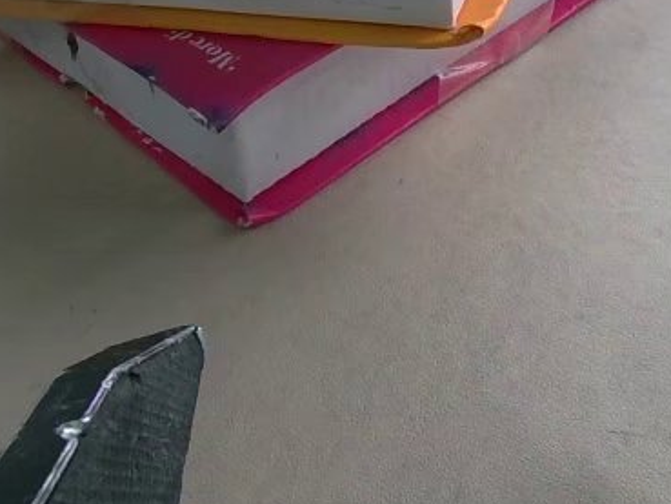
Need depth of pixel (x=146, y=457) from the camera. 81 millimeters
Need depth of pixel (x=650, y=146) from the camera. 168 millimeters
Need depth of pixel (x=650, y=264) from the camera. 142 millimeters
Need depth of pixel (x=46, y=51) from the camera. 213 millimeters
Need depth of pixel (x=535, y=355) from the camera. 130 millimeters
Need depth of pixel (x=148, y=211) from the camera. 172 millimeters
